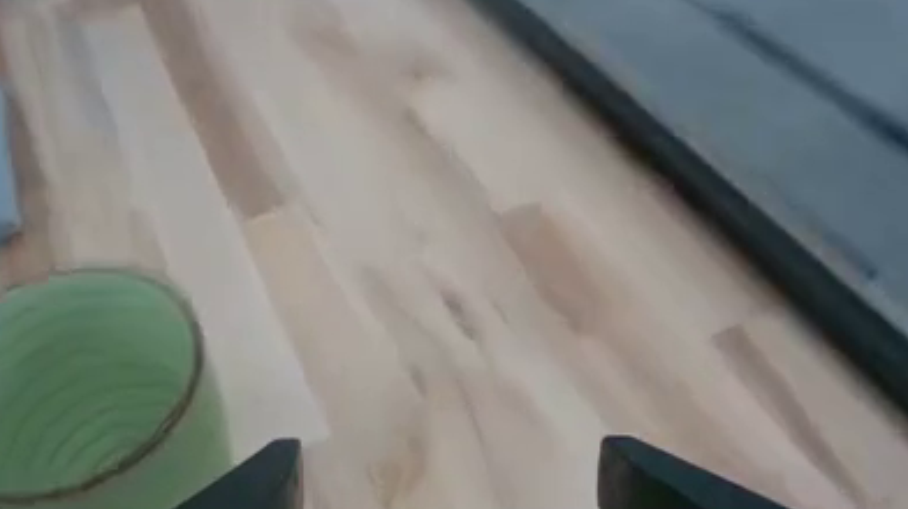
Looking at a transparency of this image from the side where it reads correctly, is the green mug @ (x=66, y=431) to the right or left?
left
From the camera's view, is it false that the green mug is to the right of the gripper?
yes
